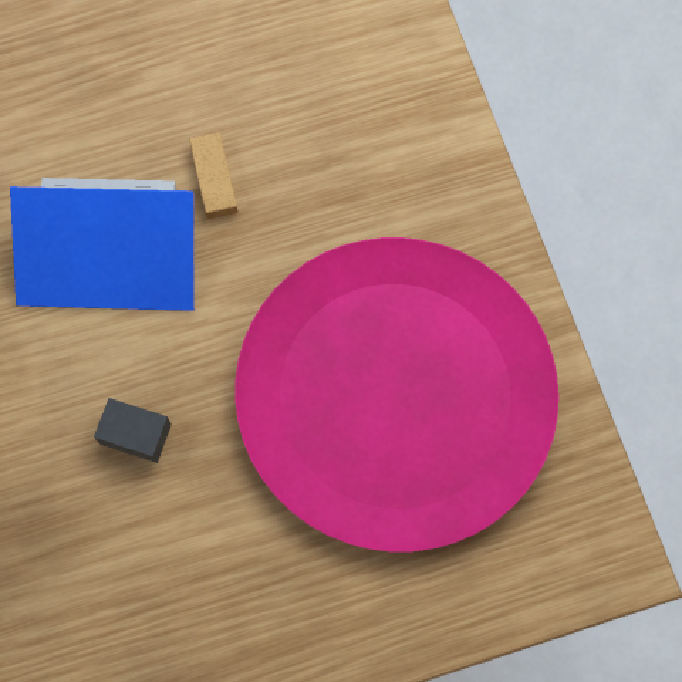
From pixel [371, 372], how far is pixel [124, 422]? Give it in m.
0.195

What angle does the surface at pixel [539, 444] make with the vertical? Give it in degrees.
63

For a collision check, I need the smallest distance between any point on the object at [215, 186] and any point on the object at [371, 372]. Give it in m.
0.075

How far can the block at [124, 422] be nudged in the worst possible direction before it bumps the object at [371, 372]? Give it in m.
0.052

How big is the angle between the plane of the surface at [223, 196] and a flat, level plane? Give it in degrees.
0

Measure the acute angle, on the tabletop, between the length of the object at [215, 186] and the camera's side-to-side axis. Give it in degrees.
77

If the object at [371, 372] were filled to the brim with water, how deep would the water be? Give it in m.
0.015

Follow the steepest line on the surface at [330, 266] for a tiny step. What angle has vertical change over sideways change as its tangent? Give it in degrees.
26

